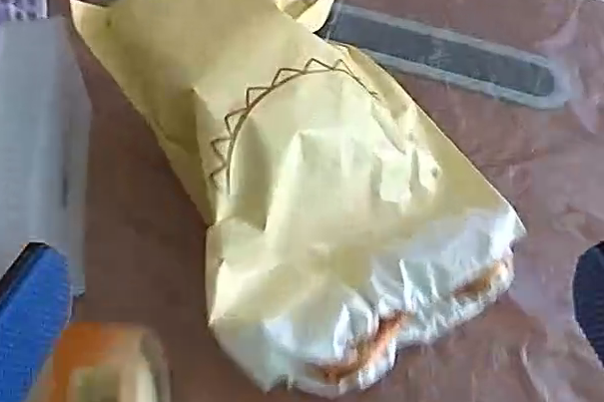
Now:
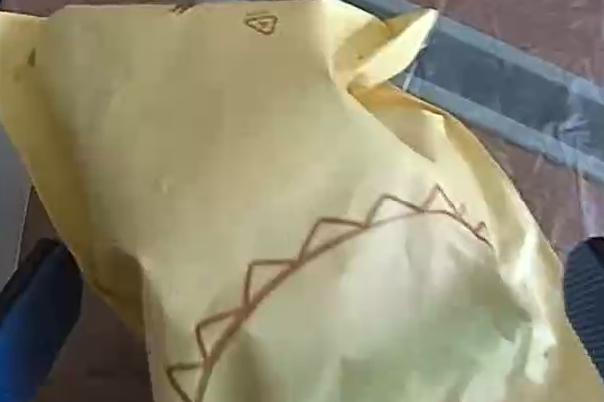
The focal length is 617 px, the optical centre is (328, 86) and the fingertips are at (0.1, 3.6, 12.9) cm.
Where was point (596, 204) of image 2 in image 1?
[461, 101]
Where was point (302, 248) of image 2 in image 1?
[273, 81]
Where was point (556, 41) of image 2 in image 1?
[423, 9]
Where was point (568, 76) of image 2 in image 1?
[432, 28]
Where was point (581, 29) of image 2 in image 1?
[440, 0]
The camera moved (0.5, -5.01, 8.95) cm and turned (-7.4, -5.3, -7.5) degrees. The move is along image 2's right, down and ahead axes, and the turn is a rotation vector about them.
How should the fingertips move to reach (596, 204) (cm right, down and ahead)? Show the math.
Match in image 1: (461, 101)
Lens distortion: large, but it mostly cancels out here
With the camera's turn undone = (461, 101) rotated by (7.4, 5.3, 7.5) degrees = (525, 42)
Parallax in y = 42 − 204 = -162 px
Pixels from centre = 42 − 86 = -44 px
Depth = (focal length × move down − pixels from centre × move ahead) / parallax = (617 × (-5.01) − (-44) × 8.95) / (-162) = (-3091.17 − (-393.8)) / (-162) = -2697.37 / (-162) = 16.7 cm
Right of the camera ≈ 7.9 cm
Down from the camera ≈ 3.5 cm
Offset = (right, down, depth) − fingertips = (7.9, 3.5, 16.7) − (0.1, 3.6, 12.9) = (7.8, -0.1, 3.8) cm
Between the fingers? no
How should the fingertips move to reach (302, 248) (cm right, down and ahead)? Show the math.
Match in image 1: (273, 81)
Lens distortion: small
With the camera's turn undone = (273, 81) rotated by (7.4, 5.3, 7.5) degrees = (336, -2)
Parallax in y = -2 − 248 = -250 px
Pixels from centre = -2 − 86 = -88 px
Depth = (focal length × move down − pixels from centre × move ahead) / parallax = (617 × (-5.01) − (-88) × 8.95) / (-250) = (-3091.17 − (-787.6)) / (-250) = -2303.57 / (-250) = 9.2 cm
Right of the camera = (x − centre x) × depth / focal length = (302 − 328) × 9.2 / 617 = -0.4 cm
Down from the camera = (y − centre y) × depth / focal length = (248 − 86) × 9.2 / 617 = 2.4 cm
Offset = (right, down, depth) − fingertips = (-0.4, 2.4, 9.2) − (0.1, 3.6, 12.9) = (-0.5, -1.2, -3.7) cm
Between the fingers? no
